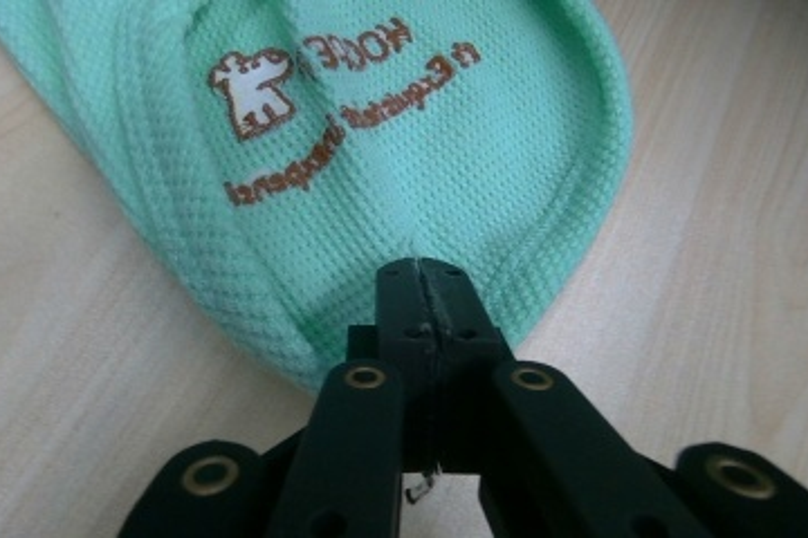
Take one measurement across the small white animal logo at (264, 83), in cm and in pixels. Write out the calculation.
Real span: about 1.8 cm
Opposite edges: (229, 102), (293, 69)
Span in pixels = sqrt((293 - 229)^2 + (102 - 69)^2) = 72 px
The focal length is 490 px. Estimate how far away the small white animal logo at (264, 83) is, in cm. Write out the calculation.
Distance from the camera = focal length * real span / span in pixels = 490 * 1.8 / 72 = 12.2 cm
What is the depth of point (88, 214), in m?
0.108
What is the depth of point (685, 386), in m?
0.123
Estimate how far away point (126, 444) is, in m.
0.097
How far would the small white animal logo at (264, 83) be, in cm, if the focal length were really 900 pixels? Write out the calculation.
Distance from the camera = focal length * real span / span in pixels = 900 * 1.8 / 72 = 22.5 cm
